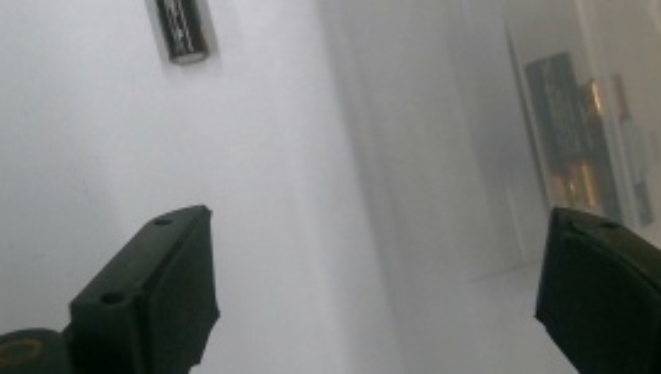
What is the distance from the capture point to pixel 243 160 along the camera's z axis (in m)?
0.196

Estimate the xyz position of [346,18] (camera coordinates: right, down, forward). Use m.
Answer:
(0.006, -0.061, 0.198)

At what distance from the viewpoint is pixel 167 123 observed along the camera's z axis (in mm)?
194

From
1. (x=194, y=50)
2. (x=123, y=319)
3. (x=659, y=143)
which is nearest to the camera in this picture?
(x=123, y=319)

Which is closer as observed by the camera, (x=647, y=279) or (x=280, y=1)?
(x=647, y=279)

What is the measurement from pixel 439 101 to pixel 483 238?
0.054 meters

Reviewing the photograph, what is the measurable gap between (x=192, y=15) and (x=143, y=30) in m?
0.022

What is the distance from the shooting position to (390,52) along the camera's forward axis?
0.199 metres

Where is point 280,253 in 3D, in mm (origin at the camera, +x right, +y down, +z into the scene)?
(-19, 25, 198)

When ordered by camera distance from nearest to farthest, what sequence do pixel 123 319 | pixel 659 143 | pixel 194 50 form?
pixel 123 319
pixel 194 50
pixel 659 143

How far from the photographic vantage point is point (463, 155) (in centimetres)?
20.2

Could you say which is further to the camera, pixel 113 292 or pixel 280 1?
pixel 280 1

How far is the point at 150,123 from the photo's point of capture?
0.193m

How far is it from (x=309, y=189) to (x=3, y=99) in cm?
11.2

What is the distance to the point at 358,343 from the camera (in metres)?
0.200

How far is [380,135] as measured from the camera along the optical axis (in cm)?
20.0

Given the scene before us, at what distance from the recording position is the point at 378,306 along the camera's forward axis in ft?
0.658

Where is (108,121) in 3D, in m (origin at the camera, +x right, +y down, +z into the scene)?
(-0.079, -0.023, 0.192)

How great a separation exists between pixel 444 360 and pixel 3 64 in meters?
0.193

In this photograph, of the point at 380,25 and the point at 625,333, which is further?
the point at 380,25

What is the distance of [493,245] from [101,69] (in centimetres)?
15.7

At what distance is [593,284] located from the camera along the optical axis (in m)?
0.084

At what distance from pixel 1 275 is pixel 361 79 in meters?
0.149
